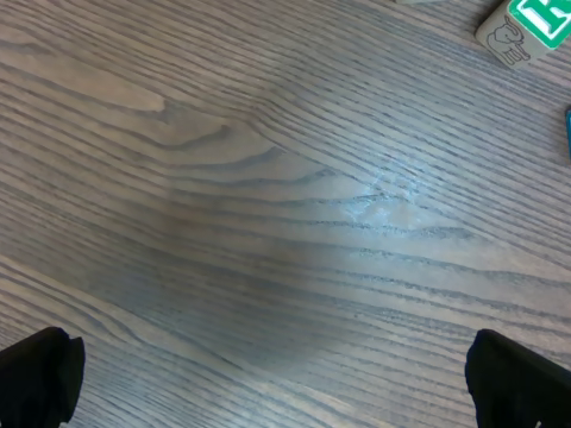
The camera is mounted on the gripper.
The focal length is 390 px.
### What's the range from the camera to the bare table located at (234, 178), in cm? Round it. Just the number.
22

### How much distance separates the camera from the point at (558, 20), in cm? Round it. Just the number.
18

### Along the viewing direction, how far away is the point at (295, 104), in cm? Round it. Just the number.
22

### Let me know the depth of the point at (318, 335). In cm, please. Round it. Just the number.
22

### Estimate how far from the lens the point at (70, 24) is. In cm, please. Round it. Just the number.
21

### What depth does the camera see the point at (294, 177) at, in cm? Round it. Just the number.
22

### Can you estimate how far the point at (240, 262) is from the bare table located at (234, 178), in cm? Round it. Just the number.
5

